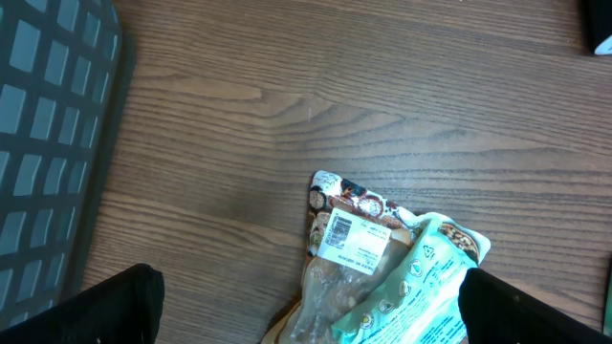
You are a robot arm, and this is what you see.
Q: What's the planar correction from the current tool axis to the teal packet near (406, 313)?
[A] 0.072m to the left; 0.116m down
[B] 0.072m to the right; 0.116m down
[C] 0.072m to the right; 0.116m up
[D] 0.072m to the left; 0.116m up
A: B
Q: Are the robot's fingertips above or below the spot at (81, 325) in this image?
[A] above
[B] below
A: A
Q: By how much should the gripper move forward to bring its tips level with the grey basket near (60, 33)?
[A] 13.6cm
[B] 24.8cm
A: A
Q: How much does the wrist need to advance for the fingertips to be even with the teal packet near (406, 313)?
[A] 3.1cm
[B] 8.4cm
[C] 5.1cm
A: B
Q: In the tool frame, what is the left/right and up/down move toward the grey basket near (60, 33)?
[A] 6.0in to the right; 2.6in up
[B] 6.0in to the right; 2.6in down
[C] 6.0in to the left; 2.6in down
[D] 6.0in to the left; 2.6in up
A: D
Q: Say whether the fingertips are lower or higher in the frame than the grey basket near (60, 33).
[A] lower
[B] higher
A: A
